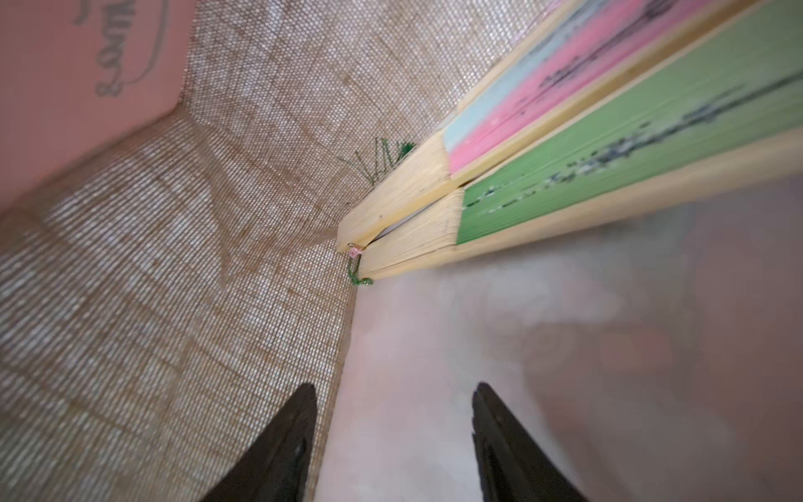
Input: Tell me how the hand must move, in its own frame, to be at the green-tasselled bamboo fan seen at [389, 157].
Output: left: 0.4 centimeters / up: 4.8 centimeters / forward: 14.3 centimeters
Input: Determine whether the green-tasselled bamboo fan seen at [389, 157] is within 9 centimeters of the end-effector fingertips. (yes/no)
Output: no
